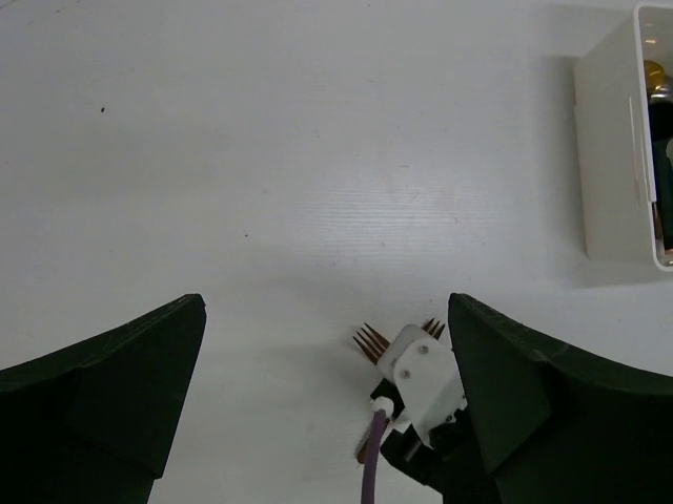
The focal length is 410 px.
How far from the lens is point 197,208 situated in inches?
15.76

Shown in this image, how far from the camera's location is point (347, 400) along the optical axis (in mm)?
416

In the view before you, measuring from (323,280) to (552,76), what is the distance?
368 mm

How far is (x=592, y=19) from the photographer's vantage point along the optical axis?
19.73 inches

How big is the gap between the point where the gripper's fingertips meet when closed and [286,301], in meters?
0.27

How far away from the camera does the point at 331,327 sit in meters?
0.42

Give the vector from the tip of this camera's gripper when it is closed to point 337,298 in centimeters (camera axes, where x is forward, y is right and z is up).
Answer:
(27.1, 0.3, -2.5)

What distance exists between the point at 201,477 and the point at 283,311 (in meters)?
0.17

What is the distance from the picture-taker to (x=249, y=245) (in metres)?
0.41

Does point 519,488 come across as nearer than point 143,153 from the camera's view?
Yes

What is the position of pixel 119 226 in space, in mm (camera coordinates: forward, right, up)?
(386, -208, 30)

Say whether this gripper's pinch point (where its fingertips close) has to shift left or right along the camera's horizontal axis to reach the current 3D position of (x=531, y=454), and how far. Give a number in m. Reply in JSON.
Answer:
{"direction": "right", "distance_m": 0.045}

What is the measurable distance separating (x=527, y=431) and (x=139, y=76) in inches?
17.49

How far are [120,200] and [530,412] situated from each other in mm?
401

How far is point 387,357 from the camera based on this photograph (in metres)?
0.27

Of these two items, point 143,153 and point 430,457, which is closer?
point 430,457

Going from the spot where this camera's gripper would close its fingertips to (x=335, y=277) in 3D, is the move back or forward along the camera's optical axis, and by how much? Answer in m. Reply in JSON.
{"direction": "forward", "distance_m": 0.273}

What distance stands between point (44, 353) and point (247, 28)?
1.210 feet

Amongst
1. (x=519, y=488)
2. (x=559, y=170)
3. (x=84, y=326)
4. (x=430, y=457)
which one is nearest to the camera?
(x=519, y=488)

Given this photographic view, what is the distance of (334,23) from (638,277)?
462 millimetres

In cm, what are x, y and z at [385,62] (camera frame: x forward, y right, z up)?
(44.6, 5.0, 21.3)

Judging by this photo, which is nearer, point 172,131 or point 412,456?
point 412,456

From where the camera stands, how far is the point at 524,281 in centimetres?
46.2

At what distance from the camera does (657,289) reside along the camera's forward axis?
49.6 cm

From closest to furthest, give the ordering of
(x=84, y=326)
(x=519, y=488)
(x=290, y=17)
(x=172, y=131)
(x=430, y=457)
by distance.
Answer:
(x=519, y=488)
(x=430, y=457)
(x=84, y=326)
(x=172, y=131)
(x=290, y=17)

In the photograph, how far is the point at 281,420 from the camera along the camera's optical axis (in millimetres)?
403

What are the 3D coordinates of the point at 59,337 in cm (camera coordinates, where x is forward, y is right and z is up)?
(37.1, -25.5, -7.3)
